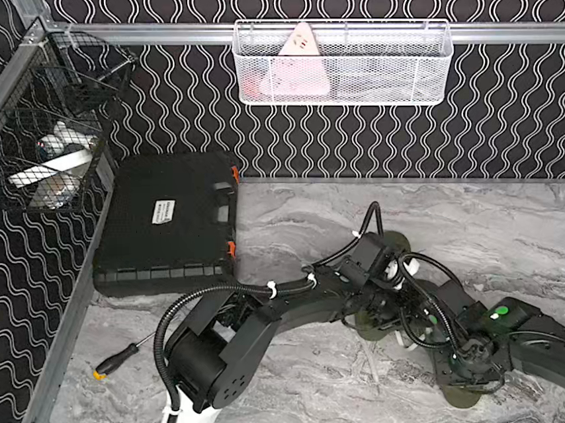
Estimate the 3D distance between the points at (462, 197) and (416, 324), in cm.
46.3
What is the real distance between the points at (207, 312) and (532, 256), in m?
0.802
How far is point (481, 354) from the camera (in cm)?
61.0
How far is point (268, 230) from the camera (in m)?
1.136
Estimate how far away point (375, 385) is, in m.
0.906
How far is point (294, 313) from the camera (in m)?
0.626
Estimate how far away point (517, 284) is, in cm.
104.4
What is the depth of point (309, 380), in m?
0.915
